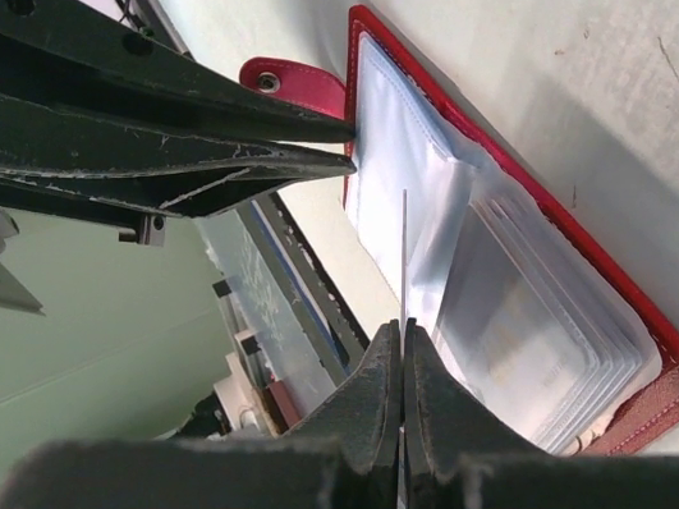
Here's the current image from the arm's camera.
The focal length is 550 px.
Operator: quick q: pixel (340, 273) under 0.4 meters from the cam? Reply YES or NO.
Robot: YES
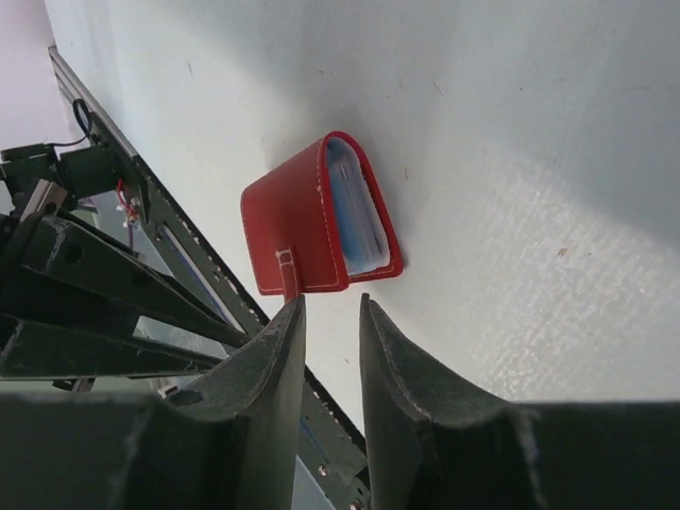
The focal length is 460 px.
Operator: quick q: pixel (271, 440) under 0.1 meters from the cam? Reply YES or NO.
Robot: YES
